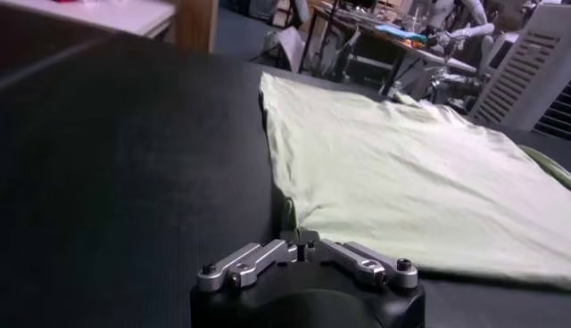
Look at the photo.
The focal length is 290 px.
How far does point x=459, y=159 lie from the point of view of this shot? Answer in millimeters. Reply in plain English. 473 mm.
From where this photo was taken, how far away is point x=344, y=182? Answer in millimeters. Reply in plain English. Around 336 mm.
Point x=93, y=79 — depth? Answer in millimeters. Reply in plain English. I'd say 391 mm.
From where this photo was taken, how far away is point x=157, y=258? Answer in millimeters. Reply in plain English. Looks like 206 mm.
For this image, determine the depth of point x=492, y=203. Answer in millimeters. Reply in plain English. Looks like 381 mm.
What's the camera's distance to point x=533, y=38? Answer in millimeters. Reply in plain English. I'd say 1282 mm.
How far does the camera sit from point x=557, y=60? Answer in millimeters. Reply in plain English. I'd estimate 1132 mm.
